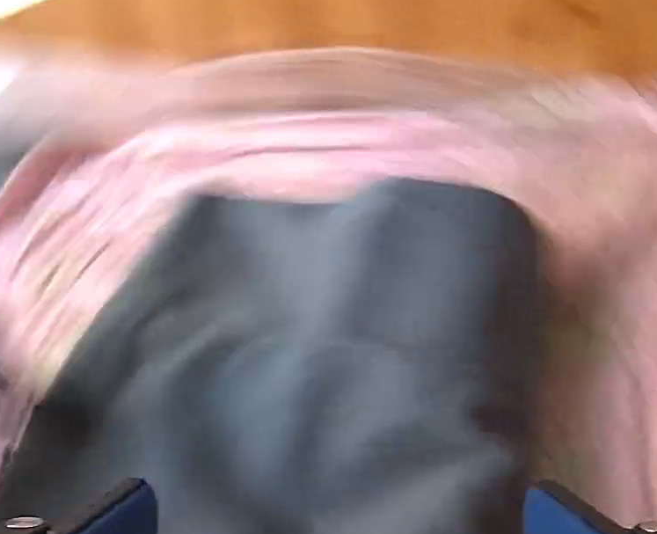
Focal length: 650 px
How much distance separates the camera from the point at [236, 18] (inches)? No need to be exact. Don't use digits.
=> Twenty-three inches.
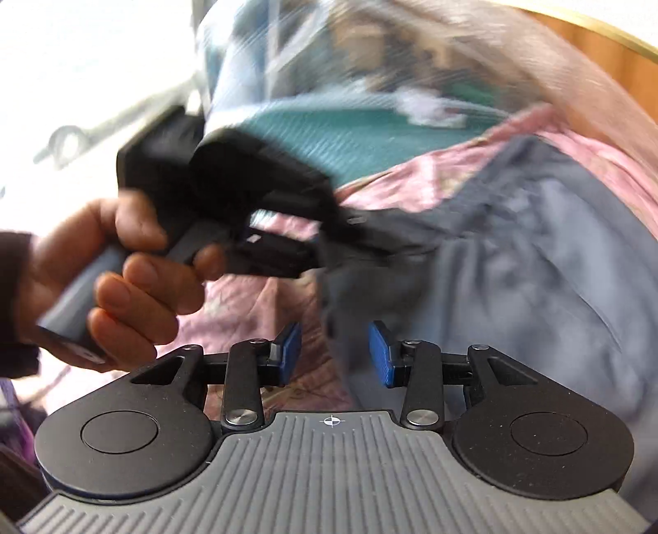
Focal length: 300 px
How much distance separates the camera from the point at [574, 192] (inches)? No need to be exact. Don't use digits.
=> Ten inches.
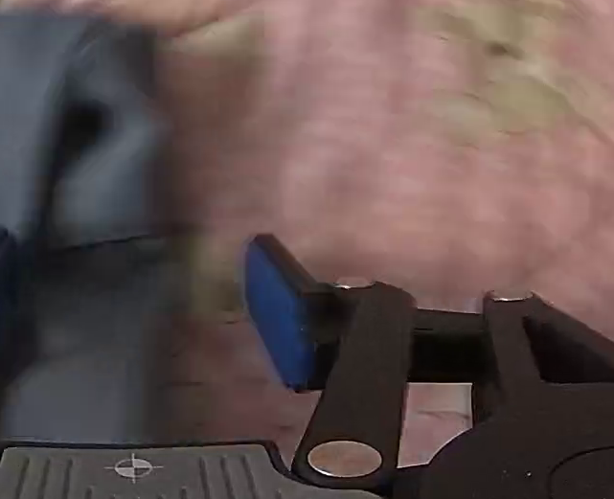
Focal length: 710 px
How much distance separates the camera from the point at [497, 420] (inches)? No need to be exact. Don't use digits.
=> Three inches.
